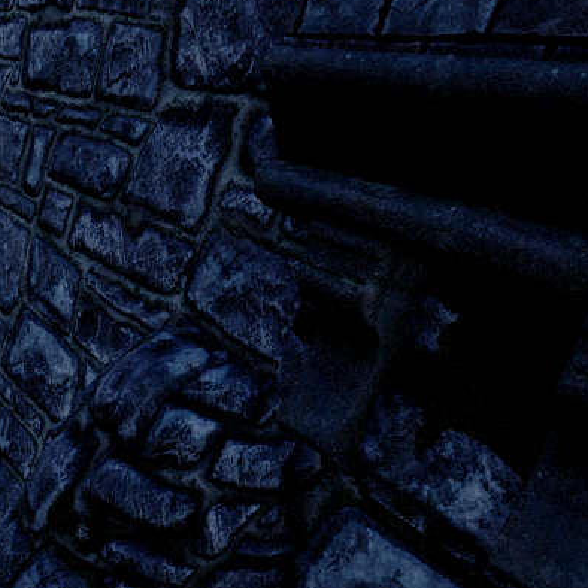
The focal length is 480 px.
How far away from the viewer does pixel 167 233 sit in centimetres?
312

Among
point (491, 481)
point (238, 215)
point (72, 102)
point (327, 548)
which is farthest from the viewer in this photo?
point (72, 102)

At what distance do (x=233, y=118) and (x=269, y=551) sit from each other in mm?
2276

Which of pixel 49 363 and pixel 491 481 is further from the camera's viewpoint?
pixel 49 363

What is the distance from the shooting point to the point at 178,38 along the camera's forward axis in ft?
11.0

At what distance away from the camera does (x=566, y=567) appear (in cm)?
120

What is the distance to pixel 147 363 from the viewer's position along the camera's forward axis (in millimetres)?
2369

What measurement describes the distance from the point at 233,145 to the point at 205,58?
663 mm

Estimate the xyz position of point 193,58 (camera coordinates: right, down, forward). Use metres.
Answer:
(-0.57, -1.38, 3.22)

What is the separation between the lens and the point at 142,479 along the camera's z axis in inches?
80.0

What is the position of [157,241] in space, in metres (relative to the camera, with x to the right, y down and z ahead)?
(-0.82, -0.30, 3.18)

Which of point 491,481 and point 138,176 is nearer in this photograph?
point 491,481

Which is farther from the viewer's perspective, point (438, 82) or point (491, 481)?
point (491, 481)

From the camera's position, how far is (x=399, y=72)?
1475 mm

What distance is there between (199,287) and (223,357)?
20.2 inches

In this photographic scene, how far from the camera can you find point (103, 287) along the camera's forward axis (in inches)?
138

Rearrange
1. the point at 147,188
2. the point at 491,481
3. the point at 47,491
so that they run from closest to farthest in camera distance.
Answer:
the point at 491,481 → the point at 47,491 → the point at 147,188

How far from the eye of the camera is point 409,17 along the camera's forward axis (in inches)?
62.9

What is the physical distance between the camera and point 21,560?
210cm

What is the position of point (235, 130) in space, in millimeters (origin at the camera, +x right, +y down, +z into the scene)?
(-299, -875, 2857)

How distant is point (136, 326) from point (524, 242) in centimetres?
255

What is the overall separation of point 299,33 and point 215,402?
1.53m

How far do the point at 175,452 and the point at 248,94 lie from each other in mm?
1930
